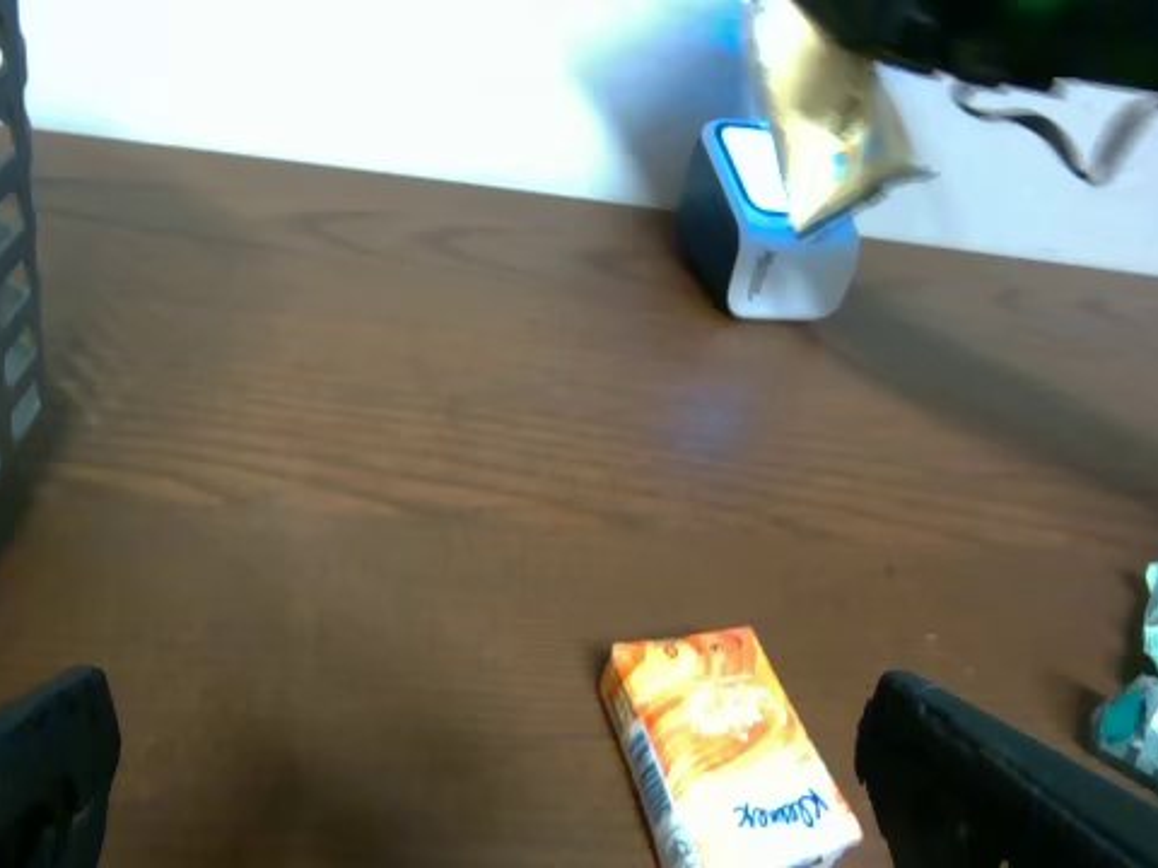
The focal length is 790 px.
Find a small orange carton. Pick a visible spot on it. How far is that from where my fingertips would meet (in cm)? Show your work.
Where the fingertips would meet: pixel (475, 711), depth ≈ 9.5 cm
Small orange carton: pixel (744, 804), depth ≈ 22.6 cm
Ahead = object depth − fingertip depth = 22.6 − 9.5 = 13.1 cm
Right of the fingertips ≈ 7.7 cm
Down from the fingertips ≈ 7.4 cm
Total distance = √(ahead² + right² + down²) = √(13.1² + 7.7² + 7.4²) = 16.9 cm
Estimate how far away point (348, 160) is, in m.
0.577
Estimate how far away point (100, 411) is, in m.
0.340
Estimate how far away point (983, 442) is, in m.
0.445
